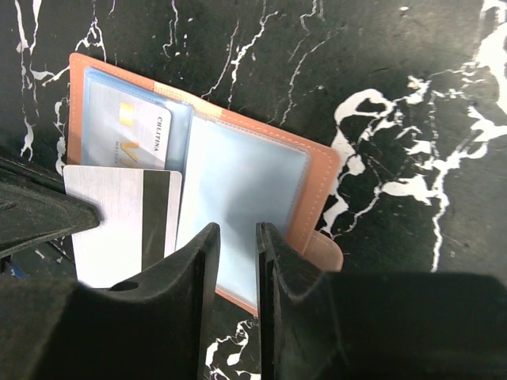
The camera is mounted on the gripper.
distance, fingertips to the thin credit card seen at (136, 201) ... 55 millimetres.
